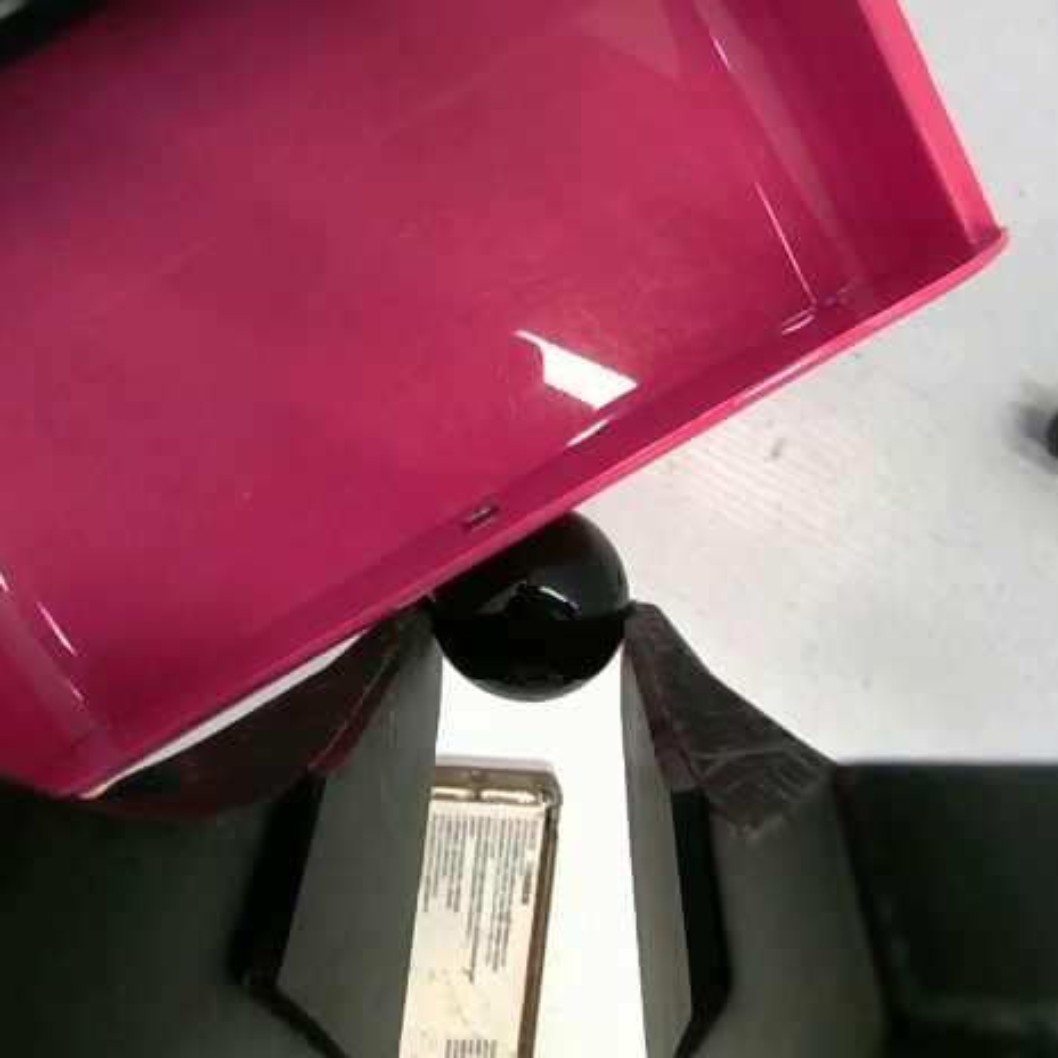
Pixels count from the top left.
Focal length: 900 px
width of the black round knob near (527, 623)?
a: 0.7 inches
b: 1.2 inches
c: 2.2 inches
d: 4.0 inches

b

